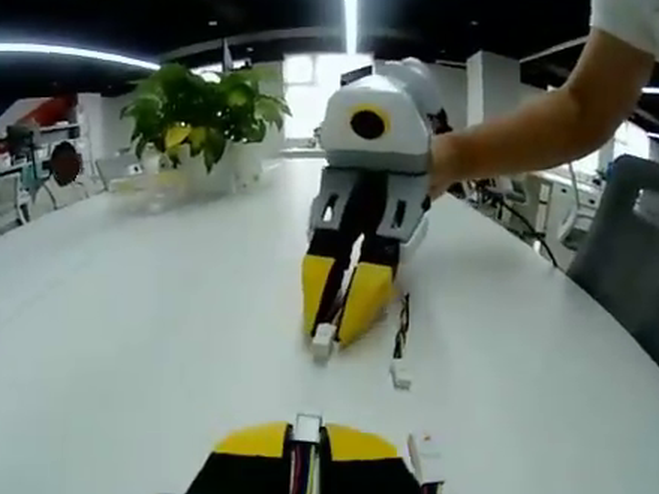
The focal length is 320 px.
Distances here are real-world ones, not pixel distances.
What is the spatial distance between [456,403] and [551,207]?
3.209 meters

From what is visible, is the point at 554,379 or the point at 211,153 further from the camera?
the point at 211,153

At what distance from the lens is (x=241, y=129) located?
632 millimetres

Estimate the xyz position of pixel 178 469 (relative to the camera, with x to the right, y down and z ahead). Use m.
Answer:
(-0.062, 0.092, 0.097)

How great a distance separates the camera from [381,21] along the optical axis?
3.972m

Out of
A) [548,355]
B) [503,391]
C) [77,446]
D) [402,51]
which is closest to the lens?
[77,446]

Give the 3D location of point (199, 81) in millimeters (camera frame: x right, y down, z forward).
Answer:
(-255, -344, 543)

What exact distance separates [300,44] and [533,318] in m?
6.178

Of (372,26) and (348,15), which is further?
(372,26)

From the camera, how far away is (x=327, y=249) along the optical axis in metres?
0.201

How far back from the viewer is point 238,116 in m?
0.600

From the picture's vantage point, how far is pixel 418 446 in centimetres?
11.4

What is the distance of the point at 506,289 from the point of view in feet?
0.846

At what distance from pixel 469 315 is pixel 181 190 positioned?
0.585m

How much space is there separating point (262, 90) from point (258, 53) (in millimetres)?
5712

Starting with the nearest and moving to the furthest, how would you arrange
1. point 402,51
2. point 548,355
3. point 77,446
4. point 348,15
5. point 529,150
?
point 77,446 < point 548,355 < point 529,150 < point 348,15 < point 402,51

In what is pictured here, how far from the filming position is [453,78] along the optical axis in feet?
16.628

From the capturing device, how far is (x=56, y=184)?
4.588ft

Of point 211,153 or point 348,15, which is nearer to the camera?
point 211,153

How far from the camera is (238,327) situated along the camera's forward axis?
0.664ft

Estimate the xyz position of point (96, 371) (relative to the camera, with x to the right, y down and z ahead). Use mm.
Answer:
(-143, 74, 144)

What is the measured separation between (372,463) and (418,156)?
18.7cm

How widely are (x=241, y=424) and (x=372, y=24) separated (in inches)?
214.59
